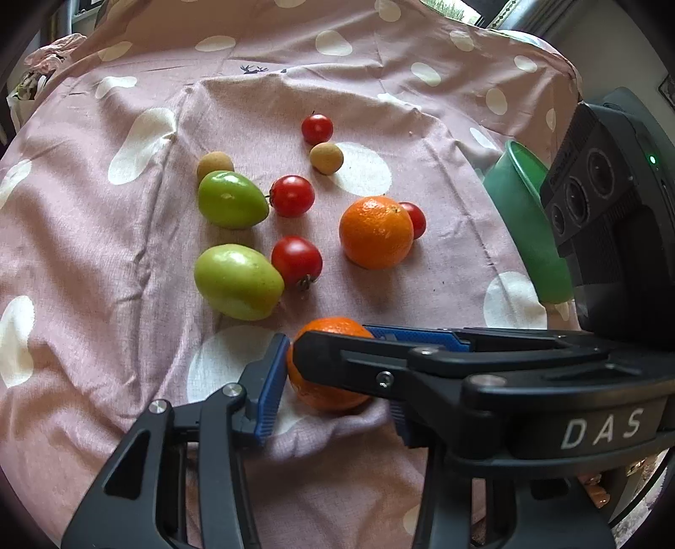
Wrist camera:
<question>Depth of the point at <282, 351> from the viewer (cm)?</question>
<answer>10.3 cm.</answer>
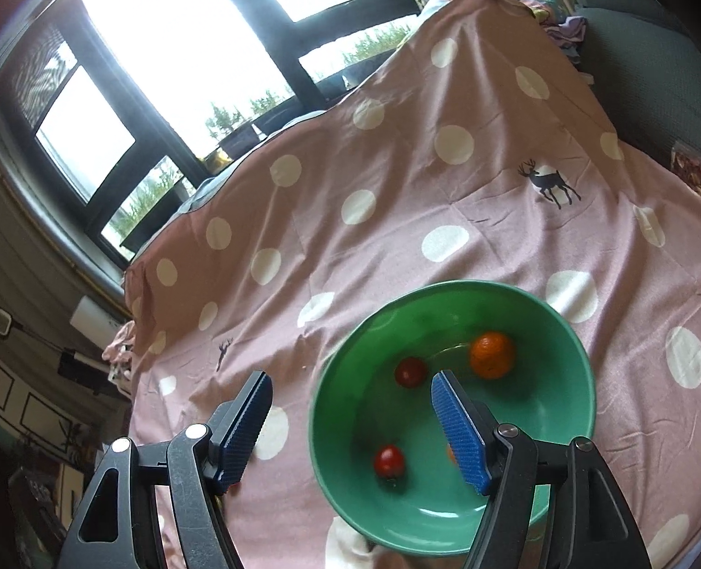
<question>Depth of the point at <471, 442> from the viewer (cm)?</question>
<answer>6.9 cm.</answer>
